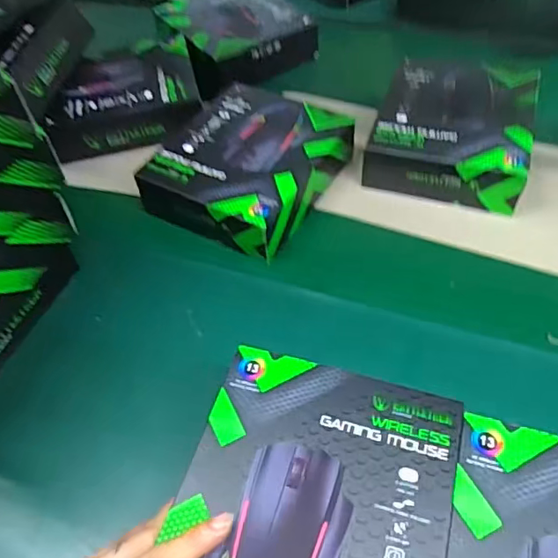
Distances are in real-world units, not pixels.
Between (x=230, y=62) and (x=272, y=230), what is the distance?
0.29 m

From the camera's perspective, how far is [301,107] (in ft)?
1.87

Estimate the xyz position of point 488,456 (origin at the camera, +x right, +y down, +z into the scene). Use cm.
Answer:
(12.7, 10.8, 32.2)

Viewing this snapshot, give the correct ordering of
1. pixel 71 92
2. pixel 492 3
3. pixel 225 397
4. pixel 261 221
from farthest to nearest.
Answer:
pixel 492 3
pixel 71 92
pixel 261 221
pixel 225 397

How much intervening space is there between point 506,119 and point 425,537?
1.390 feet

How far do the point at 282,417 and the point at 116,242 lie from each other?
27.2 centimetres

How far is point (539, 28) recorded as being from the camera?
2.342 feet

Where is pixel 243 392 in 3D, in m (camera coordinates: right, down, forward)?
(-0.024, 0.077, 0.358)

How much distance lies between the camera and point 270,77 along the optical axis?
711 millimetres

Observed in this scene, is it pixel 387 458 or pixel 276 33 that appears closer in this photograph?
pixel 387 458

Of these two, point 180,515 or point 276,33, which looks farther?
point 276,33

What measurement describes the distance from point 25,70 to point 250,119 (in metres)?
0.25

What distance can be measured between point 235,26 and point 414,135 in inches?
12.16

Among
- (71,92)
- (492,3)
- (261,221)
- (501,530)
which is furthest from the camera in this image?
(492,3)

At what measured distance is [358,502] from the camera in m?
0.31

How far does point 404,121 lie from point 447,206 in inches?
3.91

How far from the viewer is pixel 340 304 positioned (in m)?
0.46

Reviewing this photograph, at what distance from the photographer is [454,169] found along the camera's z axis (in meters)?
0.51

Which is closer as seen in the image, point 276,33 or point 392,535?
point 392,535

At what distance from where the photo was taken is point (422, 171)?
20.74 inches

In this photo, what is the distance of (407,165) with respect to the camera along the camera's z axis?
530 millimetres

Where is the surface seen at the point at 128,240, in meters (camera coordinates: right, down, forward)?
(-0.149, -0.038, 0.524)

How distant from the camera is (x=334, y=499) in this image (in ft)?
1.02
